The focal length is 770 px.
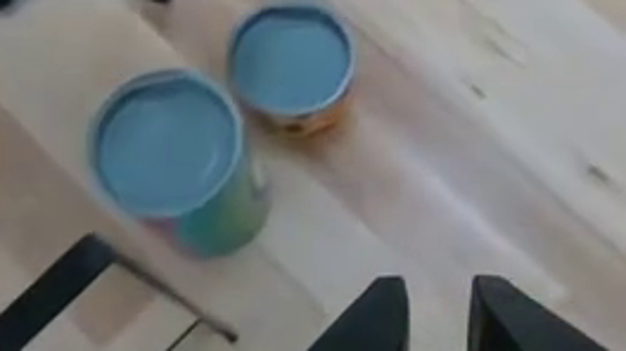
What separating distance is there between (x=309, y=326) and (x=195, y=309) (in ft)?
0.186

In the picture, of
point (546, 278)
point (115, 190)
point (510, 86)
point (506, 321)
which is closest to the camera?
point (506, 321)

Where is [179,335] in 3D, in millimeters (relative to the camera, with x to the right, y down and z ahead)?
(-65, 78, 380)

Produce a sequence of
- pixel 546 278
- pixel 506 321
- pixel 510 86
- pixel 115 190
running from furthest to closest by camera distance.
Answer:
pixel 510 86
pixel 546 278
pixel 115 190
pixel 506 321

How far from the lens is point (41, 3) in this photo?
1.457ft

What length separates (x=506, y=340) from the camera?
0.082 meters

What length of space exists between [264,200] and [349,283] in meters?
0.059

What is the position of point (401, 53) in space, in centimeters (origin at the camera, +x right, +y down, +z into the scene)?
(4.9, -6.6, 41.6)

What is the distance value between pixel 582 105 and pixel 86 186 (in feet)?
0.864

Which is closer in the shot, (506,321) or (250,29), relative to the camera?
(506,321)

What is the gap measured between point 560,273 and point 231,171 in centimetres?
17.3

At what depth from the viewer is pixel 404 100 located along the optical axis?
1.337ft

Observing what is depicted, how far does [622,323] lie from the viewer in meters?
0.362

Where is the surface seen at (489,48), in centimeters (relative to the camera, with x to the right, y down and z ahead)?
(9.7, -6.9, 41.2)

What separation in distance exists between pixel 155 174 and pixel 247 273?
8.6 centimetres

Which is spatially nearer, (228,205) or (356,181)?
(228,205)

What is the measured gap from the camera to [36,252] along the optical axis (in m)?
0.399

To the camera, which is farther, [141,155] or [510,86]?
[510,86]

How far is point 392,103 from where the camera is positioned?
40.8 centimetres

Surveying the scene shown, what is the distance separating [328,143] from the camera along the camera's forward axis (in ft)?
1.325

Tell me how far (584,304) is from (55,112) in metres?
0.293

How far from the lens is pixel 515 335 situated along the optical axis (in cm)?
8.2

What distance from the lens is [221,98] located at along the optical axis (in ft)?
1.068
